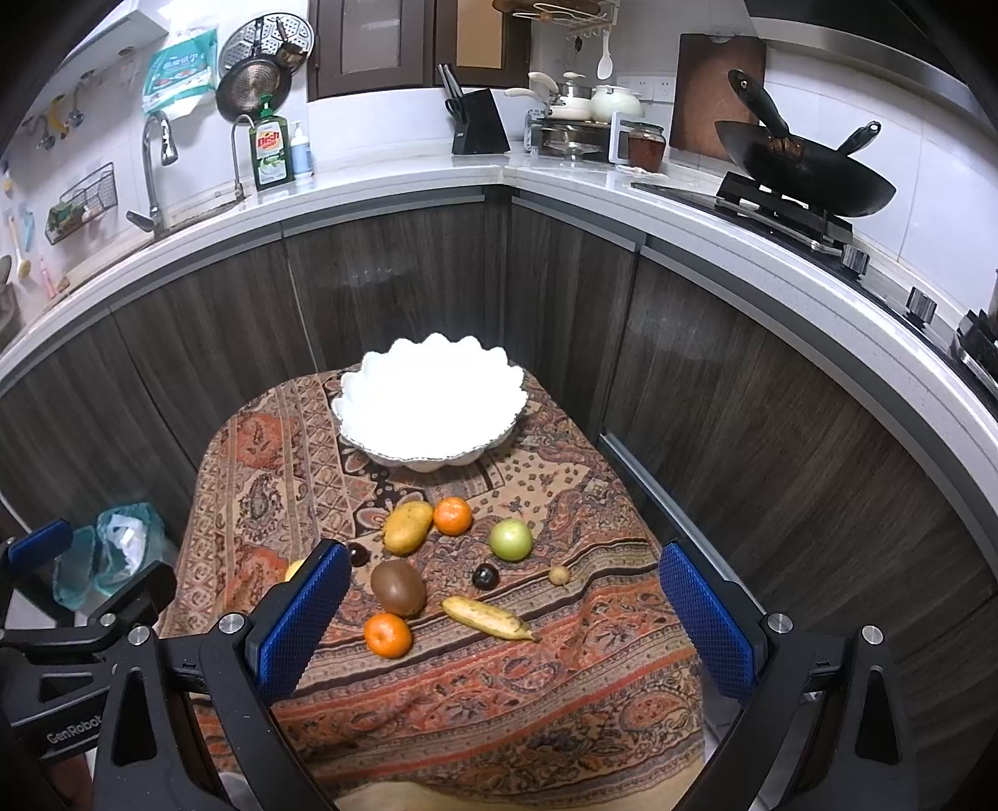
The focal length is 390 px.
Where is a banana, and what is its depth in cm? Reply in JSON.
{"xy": [476, 615], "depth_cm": 35.4}
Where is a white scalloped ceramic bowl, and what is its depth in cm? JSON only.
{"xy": [393, 412], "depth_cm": 59.5}
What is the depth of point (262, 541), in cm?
41.6
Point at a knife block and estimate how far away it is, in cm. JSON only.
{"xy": [483, 136], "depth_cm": 92.3}
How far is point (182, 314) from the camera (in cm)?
51.2
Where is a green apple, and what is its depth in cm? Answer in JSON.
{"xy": [511, 541], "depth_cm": 40.5}
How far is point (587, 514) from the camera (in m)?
0.470
